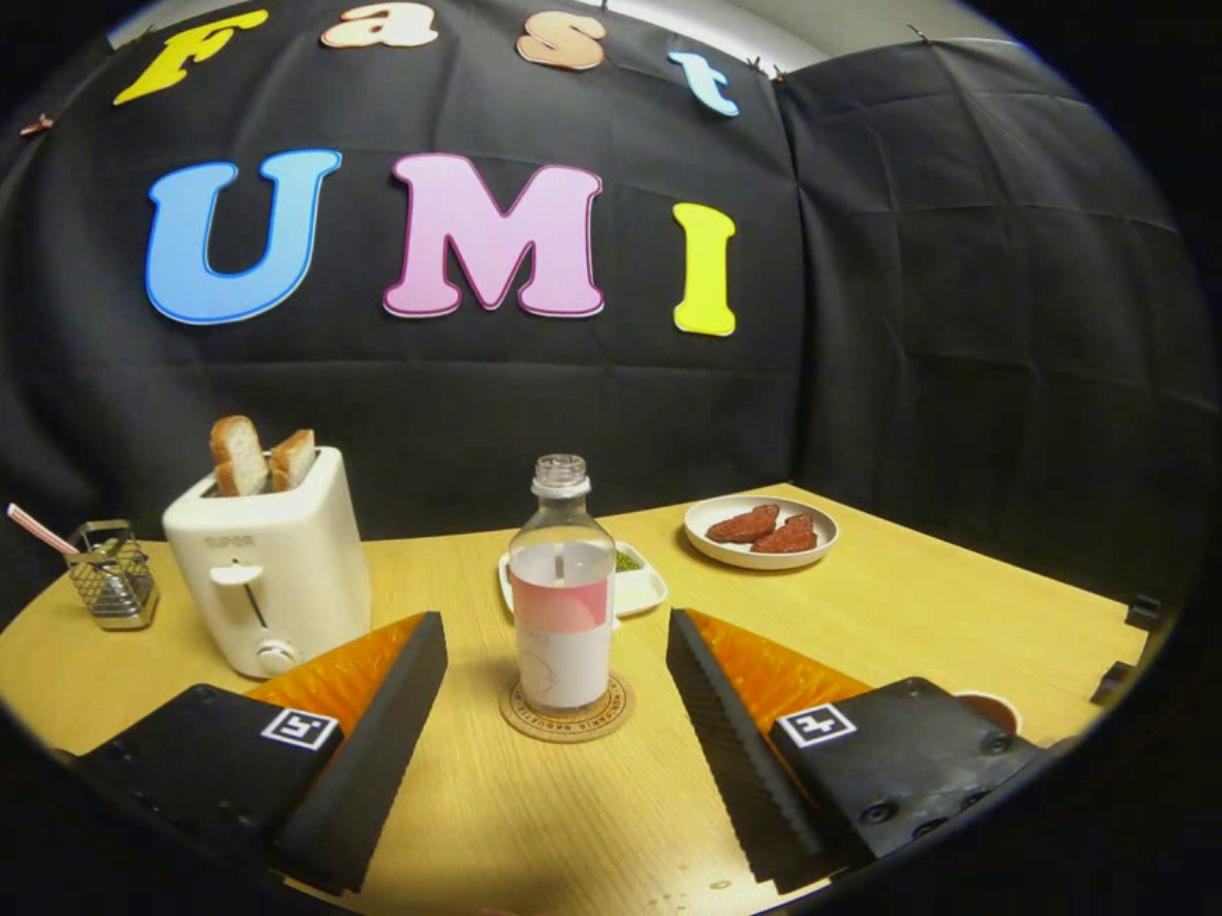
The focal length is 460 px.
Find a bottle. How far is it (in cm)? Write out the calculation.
Pixel: (562, 588)
Edge pixels: (512, 583), (613, 583)
Apparent size = 613 − 512 = 101 px
True size ≈ 5.0 cm
Depth = focal length × true size ÷ apparent size = 460 × 5.0 ÷ 101 = 22.8 cm
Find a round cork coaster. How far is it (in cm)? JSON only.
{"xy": [568, 709], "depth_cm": 23.5}
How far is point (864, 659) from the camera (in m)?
0.277
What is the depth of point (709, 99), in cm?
78.0
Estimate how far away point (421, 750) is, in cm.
19.3
